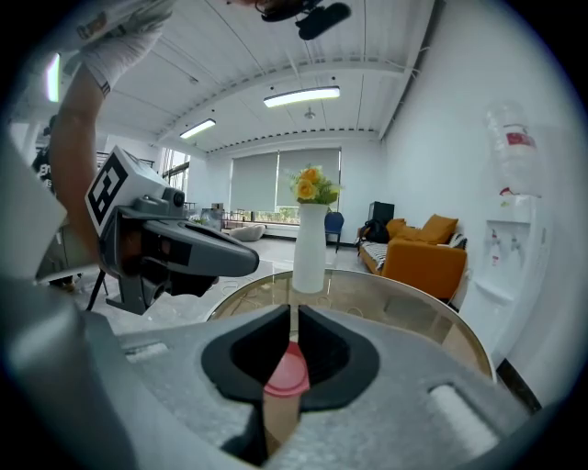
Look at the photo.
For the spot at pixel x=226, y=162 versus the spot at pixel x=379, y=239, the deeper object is the spot at pixel x=226, y=162.
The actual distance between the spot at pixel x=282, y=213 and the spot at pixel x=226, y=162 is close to 2.6m.
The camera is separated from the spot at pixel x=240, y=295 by 0.3m.
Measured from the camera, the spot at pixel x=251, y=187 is 4.0m away.
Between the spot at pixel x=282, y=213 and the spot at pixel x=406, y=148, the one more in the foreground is the spot at pixel x=406, y=148.
